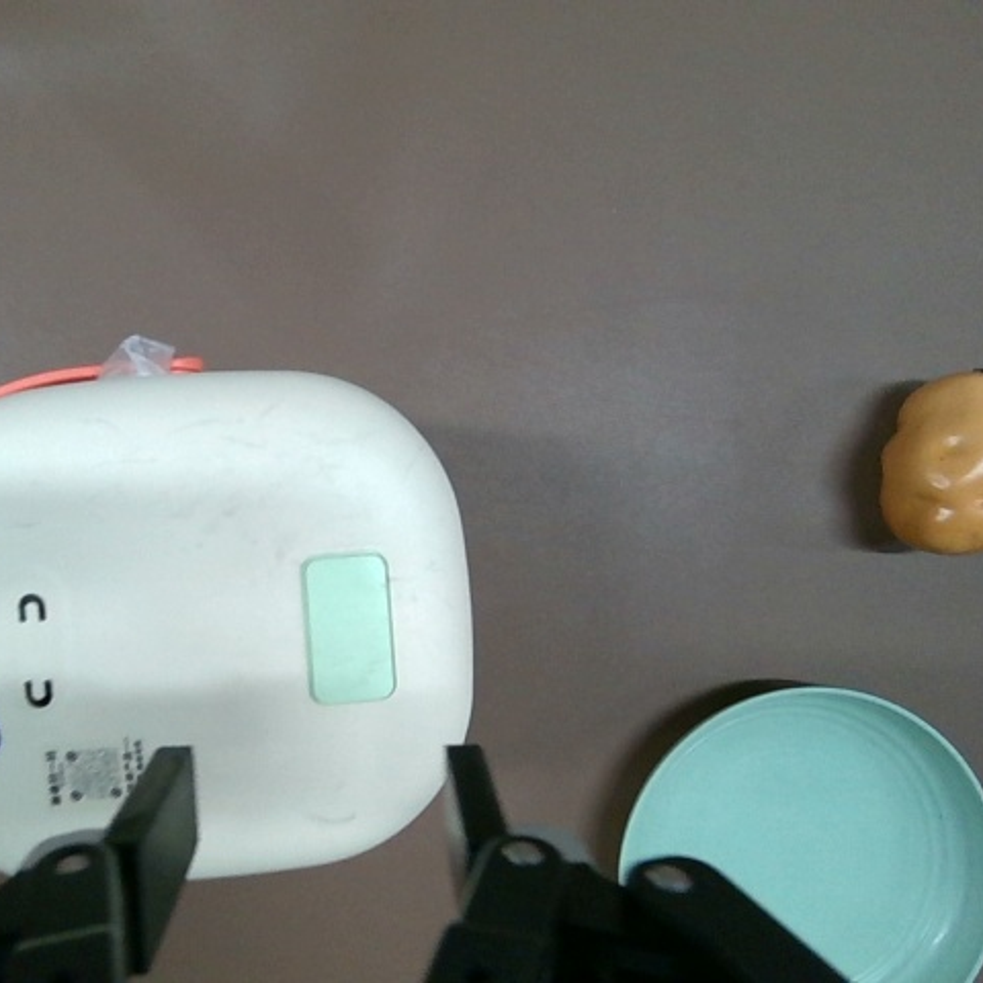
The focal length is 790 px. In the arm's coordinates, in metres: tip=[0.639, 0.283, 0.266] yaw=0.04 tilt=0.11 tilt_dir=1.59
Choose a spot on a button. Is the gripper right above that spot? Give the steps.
Button: pixel (347, 627)
Spot straight below the gripper: (344, 666)
Offset right in the picture ≈ 0.000 m
Offset up in the picture ≈ 0.012 m
Picture right, in the arm's axes = (cos(yaw), sin(yaw)) = (cos(0.04), sin(0.04)) = (0.999, 0.040)
Picture up, in the arm's axes = (-sin(yaw), cos(yaw)) = (-0.040, 0.999)
Move = offset right · picture right + offset up · picture up = 0.000 · (0.999, 0.040) + 0.012 · (-0.040, 0.999) = (0.000, 0.012) m
Goal = tip + move = (0.639, 0.283) + (0.000, 0.012) = (0.639, 0.295) m
Length of the move = √(0.000² + 0.012²) = 0.012 m
Lined up (within 0.02 m)? 0.012 < 0.02, so yes
